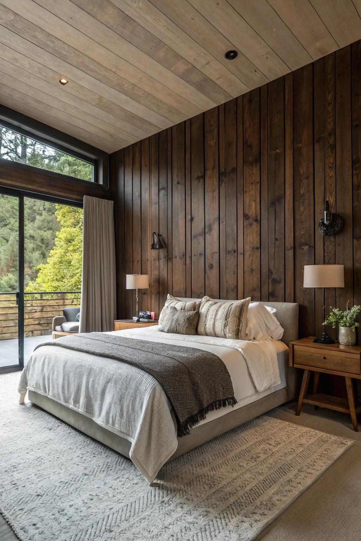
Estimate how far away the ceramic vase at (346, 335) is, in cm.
288.3
